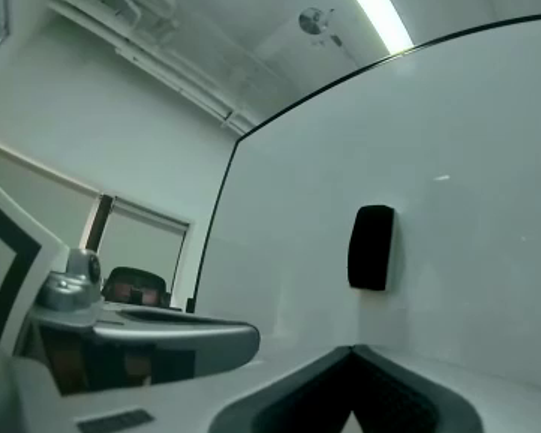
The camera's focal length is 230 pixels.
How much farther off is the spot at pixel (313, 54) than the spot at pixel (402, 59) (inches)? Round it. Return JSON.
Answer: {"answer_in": 70}
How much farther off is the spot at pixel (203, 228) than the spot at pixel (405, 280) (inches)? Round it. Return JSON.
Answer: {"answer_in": 85}
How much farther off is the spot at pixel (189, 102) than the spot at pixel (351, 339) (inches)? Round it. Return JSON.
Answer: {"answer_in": 89}
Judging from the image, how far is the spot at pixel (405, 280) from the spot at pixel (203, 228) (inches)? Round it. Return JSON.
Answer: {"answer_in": 91}
